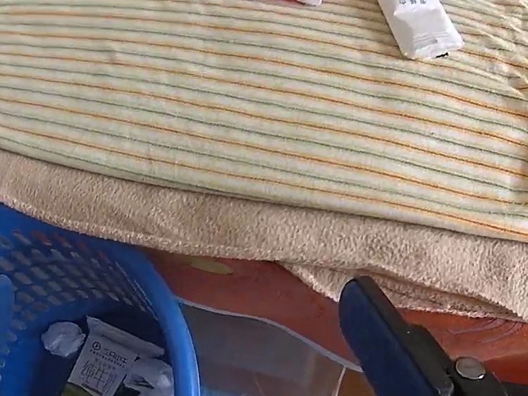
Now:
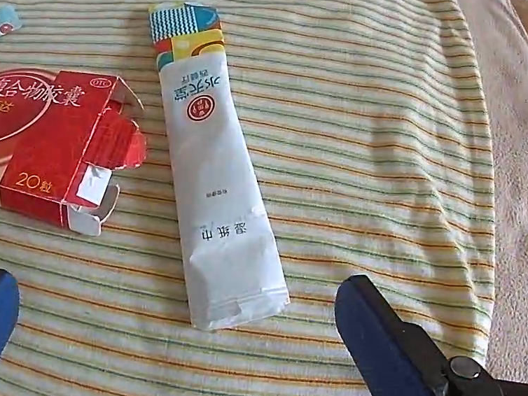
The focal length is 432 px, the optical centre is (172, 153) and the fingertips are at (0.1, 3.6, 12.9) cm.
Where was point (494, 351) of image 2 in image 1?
out of view
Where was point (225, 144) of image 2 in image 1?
out of view
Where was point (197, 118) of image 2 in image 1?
out of view
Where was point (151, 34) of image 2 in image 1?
out of view
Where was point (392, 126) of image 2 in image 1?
out of view
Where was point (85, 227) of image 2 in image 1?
out of view
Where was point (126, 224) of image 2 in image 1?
[337, 0]
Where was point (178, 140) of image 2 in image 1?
out of view
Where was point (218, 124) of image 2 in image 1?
out of view
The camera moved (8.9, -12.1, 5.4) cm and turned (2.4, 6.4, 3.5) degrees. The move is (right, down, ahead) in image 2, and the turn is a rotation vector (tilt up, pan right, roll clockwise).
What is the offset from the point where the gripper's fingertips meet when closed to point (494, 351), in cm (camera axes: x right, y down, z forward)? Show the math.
Same point in image 1: out of view, so can't triangulate
Depth by eye ≈ 14.5 cm
Right of the camera ≈ 15.1 cm
Down from the camera ≈ 9.3 cm
Offset = (right, down, depth) - fingertips = (15.1, 9.3, 14.5) - (0.1, 3.6, 12.9) = (15.0, 5.7, 1.6) cm
Would the fingertips close on that exact spot? no
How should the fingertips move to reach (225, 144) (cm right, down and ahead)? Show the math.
Same point in image 1: out of view, so can't triangulate
Depth by eye ≈ 19.4 cm
Right of the camera = (x - centre x) * depth / focal length = (225 - 172) * 19.4 / 432 = 2.4 cm
Down from the camera = (y - centre y) * depth / focal length = (144 - 153) * 19.4 / 432 = -0.4 cm
Offset = (right, down, depth) - fingertips = (2.4, -0.4, 19.4) - (0.1, 3.6, 12.9) = (2.3, -4.0, 6.5) cm
Would the fingertips close on that exact spot? no
